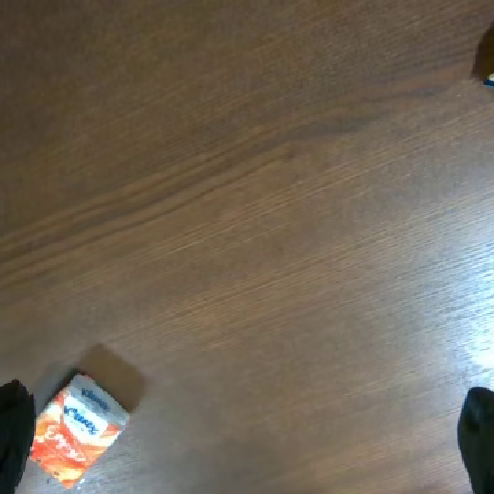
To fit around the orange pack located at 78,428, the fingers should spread 8.1 cm.
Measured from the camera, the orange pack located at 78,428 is 33.6 cm away.
